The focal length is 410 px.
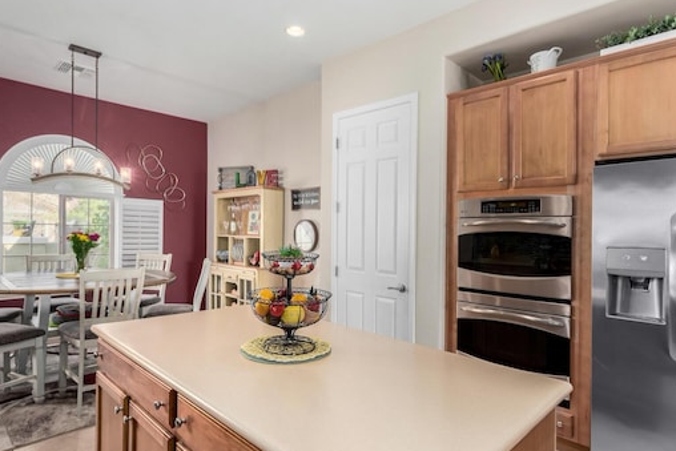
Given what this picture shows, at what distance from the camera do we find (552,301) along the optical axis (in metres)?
2.39

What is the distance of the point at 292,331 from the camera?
1494mm

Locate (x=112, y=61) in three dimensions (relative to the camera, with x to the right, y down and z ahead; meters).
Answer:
(-2.14, -1.55, 3.88)

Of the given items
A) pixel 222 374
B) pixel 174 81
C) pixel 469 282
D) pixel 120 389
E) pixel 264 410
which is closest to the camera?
pixel 264 410

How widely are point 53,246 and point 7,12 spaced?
2.68 metres

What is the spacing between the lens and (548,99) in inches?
97.3

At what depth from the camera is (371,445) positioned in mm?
855

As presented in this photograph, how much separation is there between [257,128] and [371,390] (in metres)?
4.52

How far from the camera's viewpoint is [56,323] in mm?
3609

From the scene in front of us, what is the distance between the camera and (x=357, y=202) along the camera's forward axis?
138 inches

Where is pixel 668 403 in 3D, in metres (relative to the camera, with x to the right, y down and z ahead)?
(1.58, 0.86, 1.97)

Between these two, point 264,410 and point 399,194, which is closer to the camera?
point 264,410

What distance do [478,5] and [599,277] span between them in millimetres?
1924

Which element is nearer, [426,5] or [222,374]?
[222,374]

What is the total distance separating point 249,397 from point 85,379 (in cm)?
314

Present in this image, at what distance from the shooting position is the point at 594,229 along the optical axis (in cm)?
221

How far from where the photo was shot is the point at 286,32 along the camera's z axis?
329cm

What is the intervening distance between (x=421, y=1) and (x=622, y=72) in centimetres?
133

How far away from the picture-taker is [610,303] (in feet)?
7.04

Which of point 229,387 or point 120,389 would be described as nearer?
point 229,387

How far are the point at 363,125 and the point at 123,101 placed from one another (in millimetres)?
3380

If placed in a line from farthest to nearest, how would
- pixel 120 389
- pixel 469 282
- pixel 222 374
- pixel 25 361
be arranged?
pixel 25 361
pixel 469 282
pixel 120 389
pixel 222 374

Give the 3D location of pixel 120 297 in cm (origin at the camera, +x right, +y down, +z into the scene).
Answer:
(-167, 55, 311)
